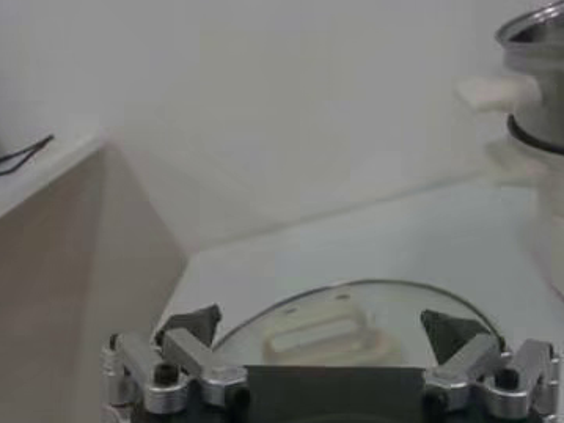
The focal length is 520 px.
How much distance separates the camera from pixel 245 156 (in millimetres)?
717

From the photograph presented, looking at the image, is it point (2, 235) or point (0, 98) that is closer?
point (0, 98)

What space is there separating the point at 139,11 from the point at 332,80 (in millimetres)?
264

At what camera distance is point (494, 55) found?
0.627 m

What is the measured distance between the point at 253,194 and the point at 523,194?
0.354 meters

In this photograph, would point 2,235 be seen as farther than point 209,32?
Yes

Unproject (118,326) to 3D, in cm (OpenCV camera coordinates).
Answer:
(-26.3, 18.4, 85.2)

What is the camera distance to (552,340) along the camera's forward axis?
386 millimetres

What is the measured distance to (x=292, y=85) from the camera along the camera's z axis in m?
0.672

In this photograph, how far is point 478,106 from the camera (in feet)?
1.156

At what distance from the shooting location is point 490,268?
0.492 meters

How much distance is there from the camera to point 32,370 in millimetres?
907

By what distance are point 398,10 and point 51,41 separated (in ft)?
1.497

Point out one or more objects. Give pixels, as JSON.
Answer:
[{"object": "cover", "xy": [340, 301]}]

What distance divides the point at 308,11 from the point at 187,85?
0.187m

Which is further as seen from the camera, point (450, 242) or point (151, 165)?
point (151, 165)

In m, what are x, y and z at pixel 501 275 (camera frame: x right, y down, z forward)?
(0.206, 0.060, 0.476)

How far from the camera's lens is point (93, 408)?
3.029ft
